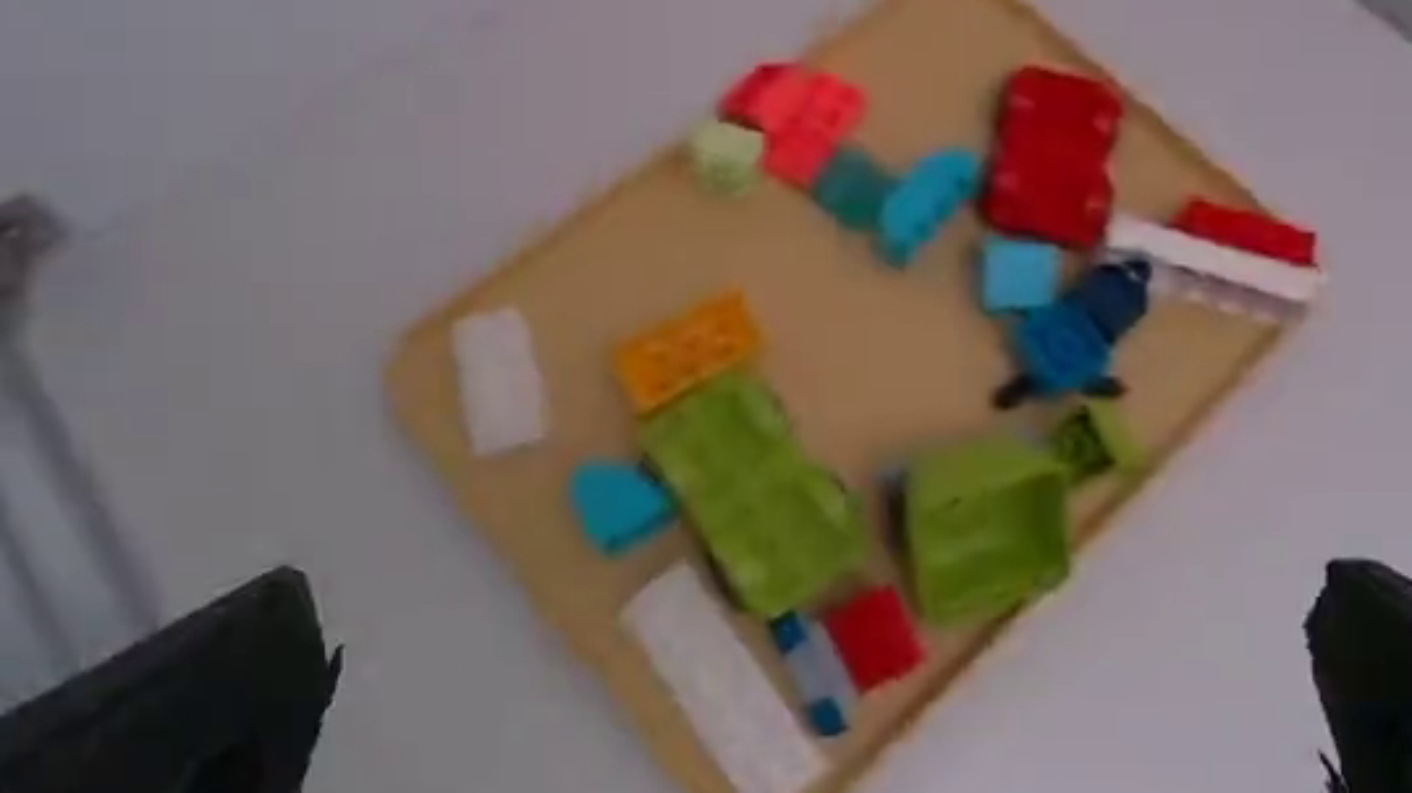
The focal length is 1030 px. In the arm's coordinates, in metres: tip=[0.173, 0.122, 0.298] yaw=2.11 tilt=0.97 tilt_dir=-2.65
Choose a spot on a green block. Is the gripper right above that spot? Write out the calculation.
Green block: at (753, 482)
Spot straight below the gripper: (761, 769)
Gap right in the picture ≈ -0.006 m
Gap up in the picture ≈ 0.105 m
Picture right, in the arm's axes = (cos(yaw), sin(yaw)) = (cos(2.11), sin(2.11)) = (-0.513, 0.858)
Picture up, in the arm's axes = (-sin(yaw), cos(yaw)) = (-0.858, -0.513)
Move = gap right × picture right + gap up × picture up = -0.006 × (-0.513, 0.858) + 0.105 × (-0.858, -0.513) = (-0.087, -0.059) m
Goal = tip + move = (0.173, 0.122) + (-0.087, -0.059) = (0.086, 0.063) m
Distance to move = √((-0.087)² + (-0.059)²) = 0.105 m
Lined up (within 0.02 m)? 0.105 ≥ 0.02, so no
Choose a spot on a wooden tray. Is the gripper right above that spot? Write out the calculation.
Wooden tray: at (850, 328)
Spot straight below the gripper: (761, 769)
Gap right in the picture ≈ 0.036 m
Gap up in the picture ≈ 0.185 m
Picture right, in the arm's axes = (cos(yaw), sin(yaw)) = (cos(2.11), sin(2.11)) = (-0.513, 0.858)
Picture up, in the arm's axes = (-sin(yaw), cos(yaw)) = (-0.858, -0.513)
Move = gap right × picture right + gap up × picture up = 0.036 × (-0.513, 0.858) + 0.185 × (-0.858, -0.513) = (-0.177, -0.064) m
Goal = tip + move = (0.173, 0.122) + (-0.177, -0.064) = (-0.004, 0.058) m
Distance to move = √((-0.177)² + (-0.064)²) = 0.188 m
Lined up (within 0.02 m)? 0.188 ≥ 0.02, so no
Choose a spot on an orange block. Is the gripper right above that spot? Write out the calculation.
Orange block: at (685, 354)
Spot straight below the gripper: (761, 769)
Gap right in the picture ≈ -0.037 m
Gap up in the picture ≈ 0.161 m
Picture right, in the arm's axes = (cos(yaw), sin(yaw)) = (cos(2.11), sin(2.11)) = (-0.513, 0.858)
Picture up, in the arm's axes = (-sin(yaw), cos(yaw)) = (-0.858, -0.513)
Move = gap right × picture right + gap up × picture up = -0.037 × (-0.513, 0.858) + 0.161 × (-0.858, -0.513) = (-0.119, -0.114) m
Goal = tip + move = (0.173, 0.122) + (-0.119, -0.114) = (0.054, 0.008) m
Distance to move = √((-0.119)² + (-0.114)²) = 0.165 m
Lined up (within 0.02 m)? 0.165 ≥ 0.02, so no
